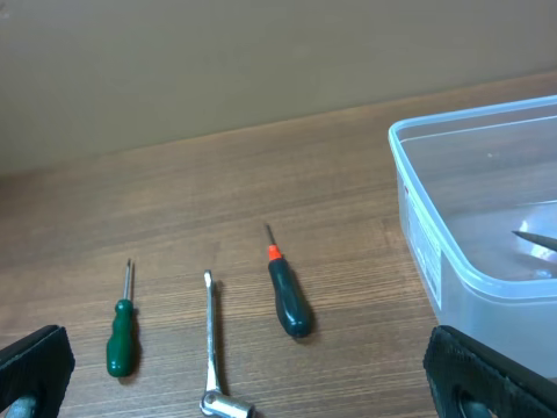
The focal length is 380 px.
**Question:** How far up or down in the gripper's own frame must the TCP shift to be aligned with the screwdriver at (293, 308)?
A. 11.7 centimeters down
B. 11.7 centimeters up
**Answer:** A

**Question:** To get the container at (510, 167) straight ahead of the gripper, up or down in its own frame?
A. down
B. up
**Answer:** A

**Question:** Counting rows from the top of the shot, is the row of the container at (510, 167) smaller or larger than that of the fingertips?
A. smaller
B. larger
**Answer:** A

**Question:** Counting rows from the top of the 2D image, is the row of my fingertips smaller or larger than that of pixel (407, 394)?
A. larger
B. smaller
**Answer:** B

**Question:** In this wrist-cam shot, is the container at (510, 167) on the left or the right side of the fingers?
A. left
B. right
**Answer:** B

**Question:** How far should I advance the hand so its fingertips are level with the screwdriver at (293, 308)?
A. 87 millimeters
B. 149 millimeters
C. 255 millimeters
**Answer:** B

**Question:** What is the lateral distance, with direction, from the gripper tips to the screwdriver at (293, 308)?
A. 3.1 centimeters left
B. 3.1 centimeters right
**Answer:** B

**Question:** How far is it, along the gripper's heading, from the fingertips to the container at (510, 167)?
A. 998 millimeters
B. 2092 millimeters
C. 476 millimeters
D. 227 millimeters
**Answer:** D

